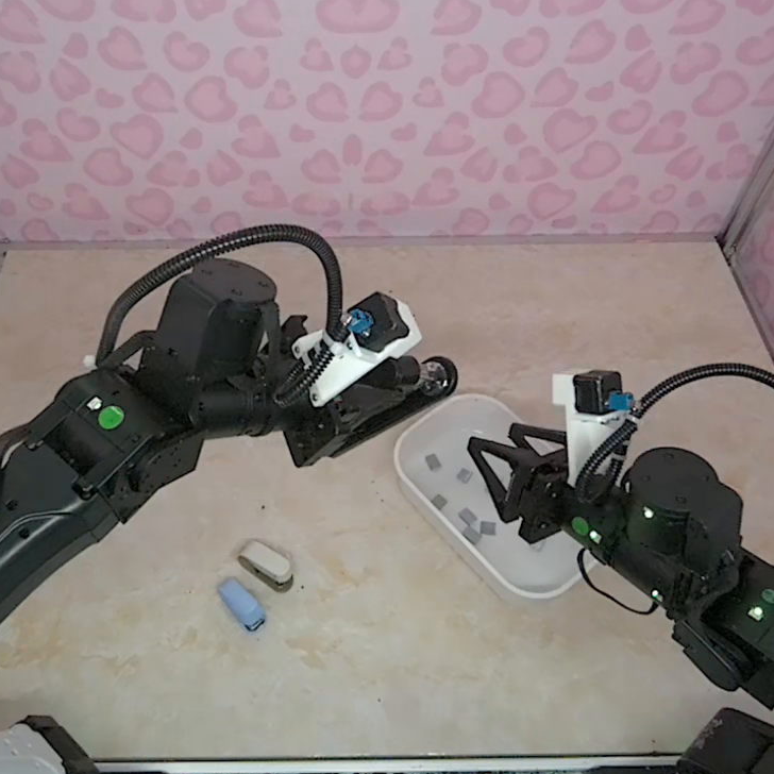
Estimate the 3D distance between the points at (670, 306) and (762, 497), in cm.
30.3
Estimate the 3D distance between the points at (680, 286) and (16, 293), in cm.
99.1
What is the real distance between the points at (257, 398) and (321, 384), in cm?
4.7
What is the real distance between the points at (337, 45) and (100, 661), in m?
0.78
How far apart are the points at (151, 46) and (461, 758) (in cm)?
88.9
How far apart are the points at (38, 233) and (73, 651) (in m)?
0.66
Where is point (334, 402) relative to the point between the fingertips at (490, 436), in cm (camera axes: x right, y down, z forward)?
-15.0, -5.1, -16.7
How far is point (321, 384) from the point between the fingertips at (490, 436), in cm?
24.4
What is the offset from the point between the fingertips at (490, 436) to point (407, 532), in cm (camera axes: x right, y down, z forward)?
-5.4, 14.2, 19.2
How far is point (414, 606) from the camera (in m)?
0.88
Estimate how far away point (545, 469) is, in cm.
65.8
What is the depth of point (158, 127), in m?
1.11
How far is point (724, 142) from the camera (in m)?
1.13
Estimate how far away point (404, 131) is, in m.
1.12
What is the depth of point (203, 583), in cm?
89.5
